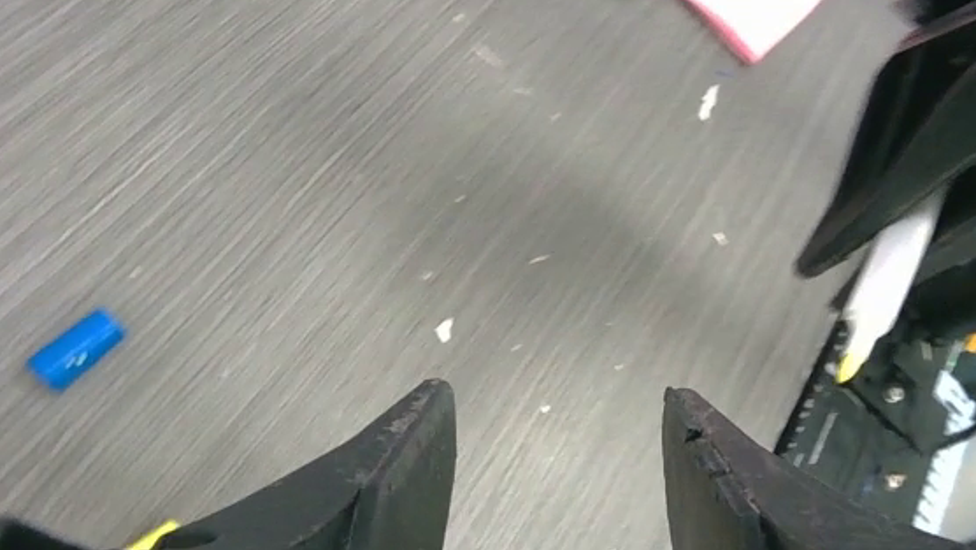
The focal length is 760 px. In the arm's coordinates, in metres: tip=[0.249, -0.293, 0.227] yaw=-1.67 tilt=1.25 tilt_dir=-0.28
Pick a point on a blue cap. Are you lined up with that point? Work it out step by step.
Blue cap: at (74, 352)
Spot straight below the gripper: (340, 488)
Gap right in the image ≈ -0.104 m
Gap up in the image ≈ 0.042 m
Image right, in the arm's axes = (cos(yaw), sin(yaw)) = (cos(-1.67), sin(-1.67)) = (-0.099, -0.995)
Image up, in the arm's axes = (-sin(yaw), cos(yaw)) = (0.995, -0.099)
Move = gap right · image right + gap up · image up = -0.104 · (-0.099, -0.995) + 0.042 · (0.995, -0.099) = (0.052, 0.099) m
Goal = tip + move = (0.249, -0.293) + (0.052, 0.099) = (0.301, -0.194) m
Distance to move = √(0.052² + 0.099²) = 0.112 m
Lined up (within 0.02 m)? 0.112 ≥ 0.02, so no
